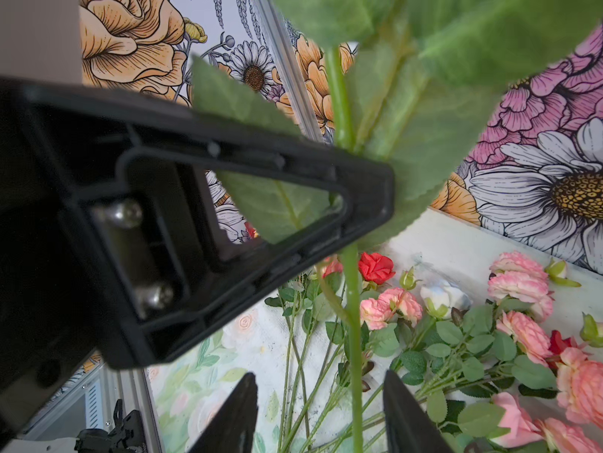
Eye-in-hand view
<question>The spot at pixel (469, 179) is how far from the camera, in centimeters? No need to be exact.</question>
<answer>46 cm</answer>
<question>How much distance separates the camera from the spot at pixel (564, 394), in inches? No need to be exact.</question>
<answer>10 in</answer>
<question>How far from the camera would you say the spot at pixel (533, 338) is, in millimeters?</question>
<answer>293 mm</answer>
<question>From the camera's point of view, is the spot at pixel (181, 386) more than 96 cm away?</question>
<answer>no</answer>
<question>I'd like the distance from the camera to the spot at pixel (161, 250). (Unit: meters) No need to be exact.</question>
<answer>0.07 m</answer>
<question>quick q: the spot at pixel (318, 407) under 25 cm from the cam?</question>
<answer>no</answer>
